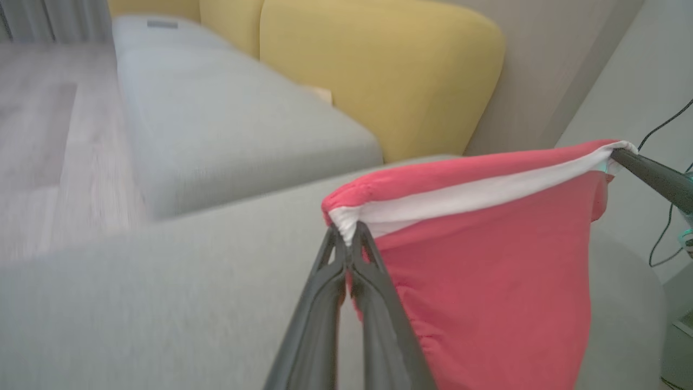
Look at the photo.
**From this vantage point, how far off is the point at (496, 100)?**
83 cm.

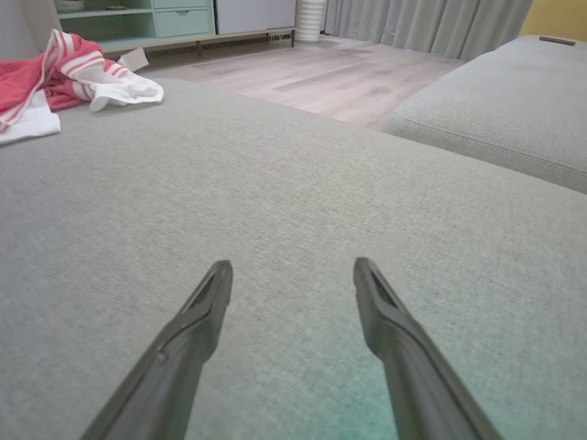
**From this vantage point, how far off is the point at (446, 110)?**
53 cm.

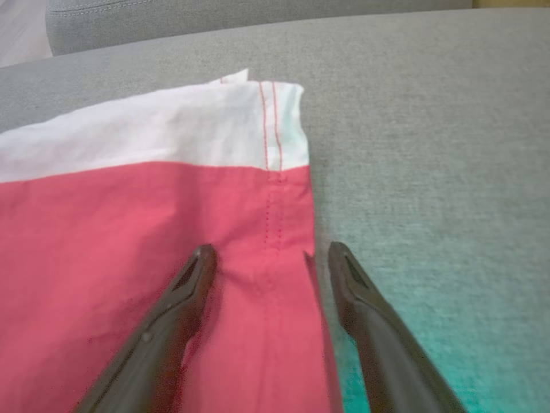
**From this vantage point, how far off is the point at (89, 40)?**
37 cm.

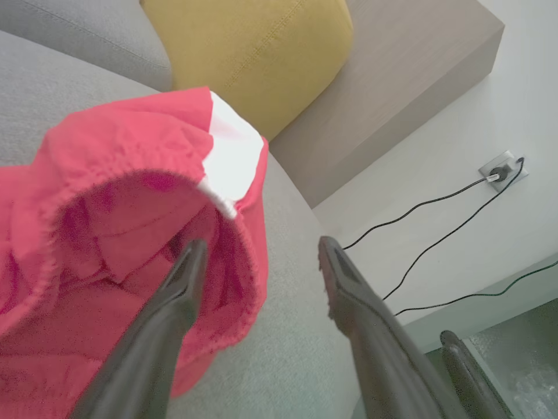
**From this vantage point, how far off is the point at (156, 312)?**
7 cm.

